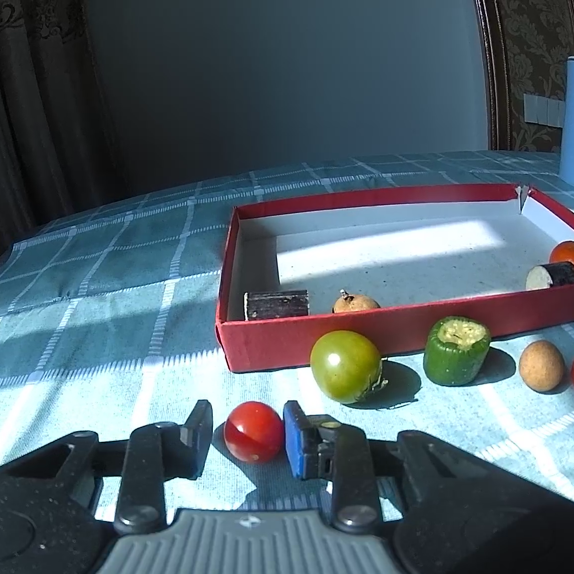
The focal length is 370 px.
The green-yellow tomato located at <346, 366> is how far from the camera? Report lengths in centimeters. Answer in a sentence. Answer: Relative to the camera, the green-yellow tomato located at <346, 366> sits at a depth of 15.6 centimeters.
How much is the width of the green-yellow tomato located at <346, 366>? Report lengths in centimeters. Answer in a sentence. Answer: The real-world width of the green-yellow tomato located at <346, 366> is close to 3.1 centimeters.
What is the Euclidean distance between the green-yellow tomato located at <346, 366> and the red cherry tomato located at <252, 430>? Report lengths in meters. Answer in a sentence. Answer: The segment joining the green-yellow tomato located at <346, 366> and the red cherry tomato located at <252, 430> has a length of 0.050 meters.
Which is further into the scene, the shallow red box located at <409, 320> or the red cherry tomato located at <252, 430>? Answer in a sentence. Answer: Between the shallow red box located at <409, 320> and the red cherry tomato located at <252, 430>, the one lying at greater depth is the shallow red box.
